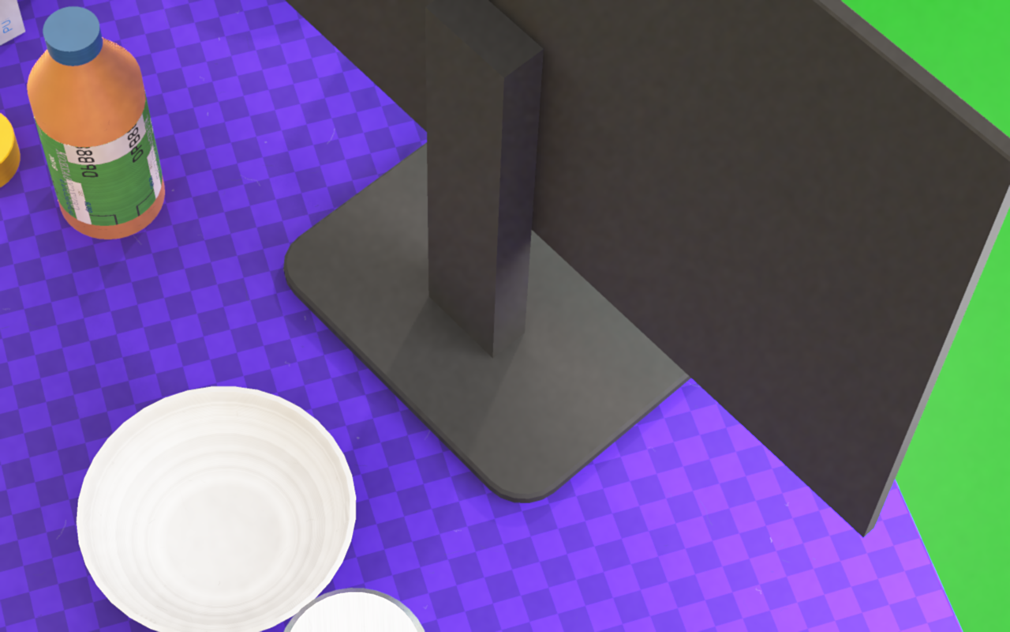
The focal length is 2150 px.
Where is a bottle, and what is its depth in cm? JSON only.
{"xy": [95, 128], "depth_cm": 117.7}
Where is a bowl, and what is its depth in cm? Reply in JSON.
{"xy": [216, 512], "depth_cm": 118.4}
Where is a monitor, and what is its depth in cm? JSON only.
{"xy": [678, 208], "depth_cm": 99.9}
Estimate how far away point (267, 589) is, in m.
1.16
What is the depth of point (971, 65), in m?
2.44
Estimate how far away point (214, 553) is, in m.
1.17
